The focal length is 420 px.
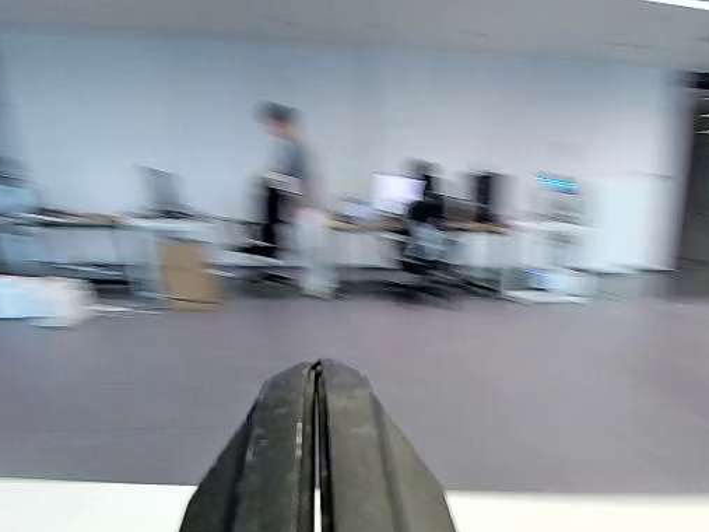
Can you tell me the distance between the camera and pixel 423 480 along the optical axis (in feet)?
0.20

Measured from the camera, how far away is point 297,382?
81mm

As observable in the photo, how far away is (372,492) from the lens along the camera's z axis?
2.24 inches

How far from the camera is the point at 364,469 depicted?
0.197 ft

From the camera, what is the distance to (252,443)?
0.07 meters

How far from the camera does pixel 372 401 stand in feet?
0.25

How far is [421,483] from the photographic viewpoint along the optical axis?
6.1cm

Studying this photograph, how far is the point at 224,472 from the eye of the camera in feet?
0.20
